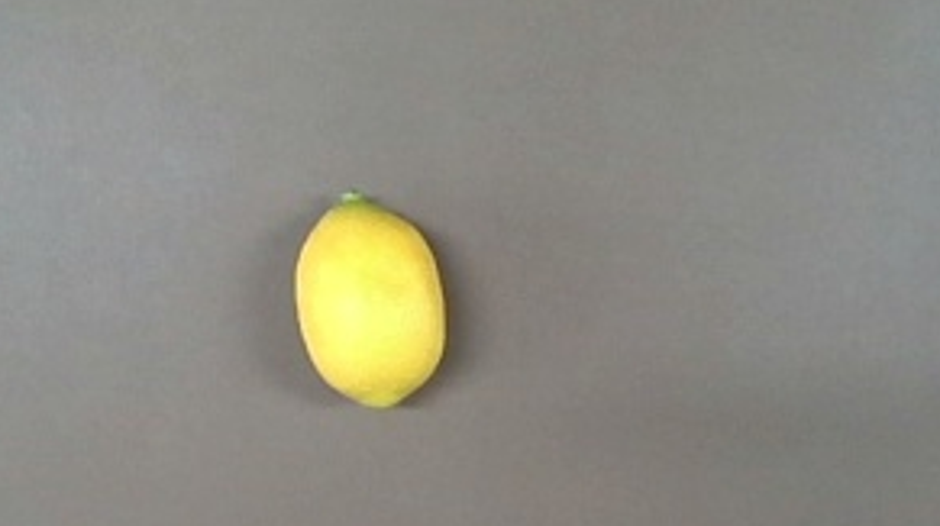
Is the lemon at (366, 279) more than 3 cm in width?
Answer: yes
At what distance from the camera does the lemon at (366, 279) appear? (in centimeters) Tell me briefly.
Answer: About 52.2 cm from the camera.
Please estimate the real-world length of the lemon at (366, 279), taking its longest visible dimension. (in centimeters) Tell me briefly.
Answer: 8.7 cm.
